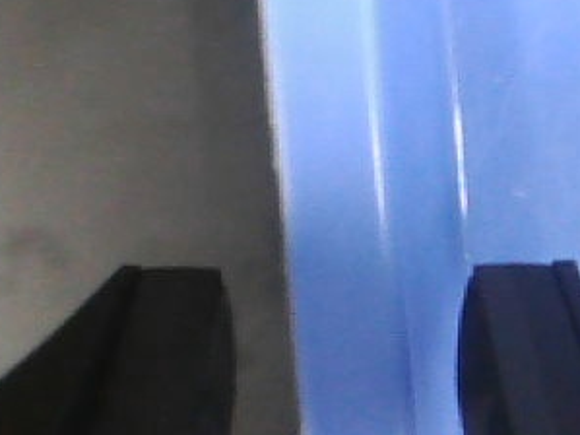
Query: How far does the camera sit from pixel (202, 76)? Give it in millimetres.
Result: 157 millimetres
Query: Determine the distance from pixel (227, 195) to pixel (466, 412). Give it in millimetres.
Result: 67 millimetres
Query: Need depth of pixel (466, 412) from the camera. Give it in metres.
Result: 0.106 metres
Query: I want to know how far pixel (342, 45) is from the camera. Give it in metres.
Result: 0.114 metres
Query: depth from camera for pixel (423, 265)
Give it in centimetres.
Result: 13.4 centimetres
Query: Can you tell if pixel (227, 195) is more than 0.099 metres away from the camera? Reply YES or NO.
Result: YES
